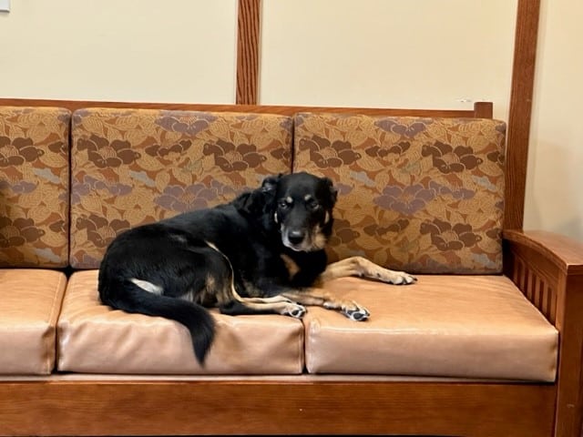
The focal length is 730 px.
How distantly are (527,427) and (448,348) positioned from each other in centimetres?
38

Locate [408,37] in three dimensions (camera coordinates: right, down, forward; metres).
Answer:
(0.48, -0.75, 3.02)

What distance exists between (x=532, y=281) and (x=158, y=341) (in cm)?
130

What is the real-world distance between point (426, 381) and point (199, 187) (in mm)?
1092

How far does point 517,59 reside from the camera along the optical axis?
3.03 metres

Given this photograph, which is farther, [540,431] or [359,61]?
[359,61]

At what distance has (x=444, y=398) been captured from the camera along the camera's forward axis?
2.20 m

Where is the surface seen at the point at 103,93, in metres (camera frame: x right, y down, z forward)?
(-0.76, -0.51, 2.96)

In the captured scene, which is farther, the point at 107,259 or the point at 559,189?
the point at 559,189

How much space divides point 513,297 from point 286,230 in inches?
31.6

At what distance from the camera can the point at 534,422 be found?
2.23 meters

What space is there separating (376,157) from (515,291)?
0.70 metres

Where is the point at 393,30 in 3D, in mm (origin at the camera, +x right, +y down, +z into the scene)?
(418, -774, 3014)

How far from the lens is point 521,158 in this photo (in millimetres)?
3105

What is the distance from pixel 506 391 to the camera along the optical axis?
2.20 meters

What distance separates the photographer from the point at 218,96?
9.89 ft

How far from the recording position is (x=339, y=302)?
2.26 meters

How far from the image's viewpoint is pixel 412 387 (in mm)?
2189

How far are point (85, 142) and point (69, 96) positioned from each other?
1.22ft

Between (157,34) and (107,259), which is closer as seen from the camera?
(107,259)

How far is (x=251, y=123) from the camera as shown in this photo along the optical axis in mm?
2746
